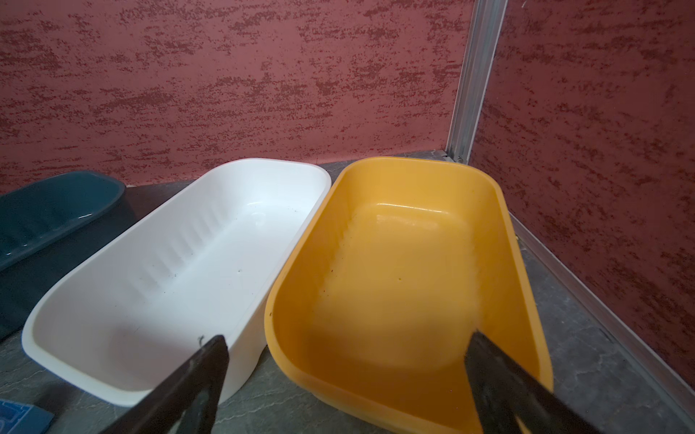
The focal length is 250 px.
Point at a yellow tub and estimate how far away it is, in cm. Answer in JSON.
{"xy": [404, 272], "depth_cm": 24.6}
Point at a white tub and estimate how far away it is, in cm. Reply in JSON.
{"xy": [175, 285], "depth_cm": 25.5}
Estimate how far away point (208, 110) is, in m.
0.399
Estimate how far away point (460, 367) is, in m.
0.180
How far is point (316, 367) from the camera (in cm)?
18.3
